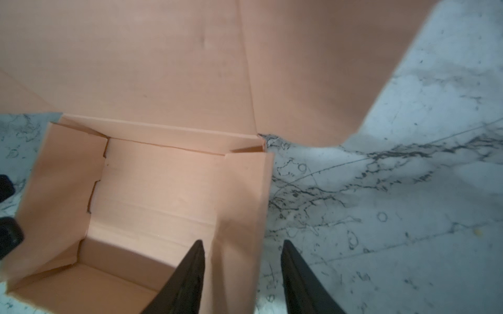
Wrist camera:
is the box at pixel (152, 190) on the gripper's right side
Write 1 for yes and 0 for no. 0
